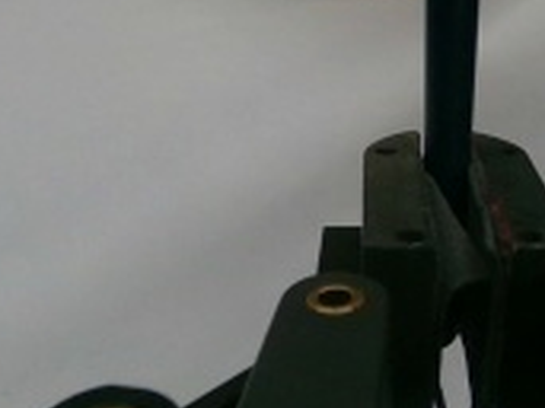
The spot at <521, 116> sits 8.7 inches from the camera.
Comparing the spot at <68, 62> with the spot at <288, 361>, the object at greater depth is the spot at <68, 62>.
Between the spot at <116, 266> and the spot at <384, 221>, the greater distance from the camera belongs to the spot at <116, 266>.
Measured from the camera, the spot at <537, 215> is 3.1 inches away.
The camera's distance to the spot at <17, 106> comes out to 9.3 inches.
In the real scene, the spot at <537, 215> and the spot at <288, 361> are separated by 1.4 inches, point to point.
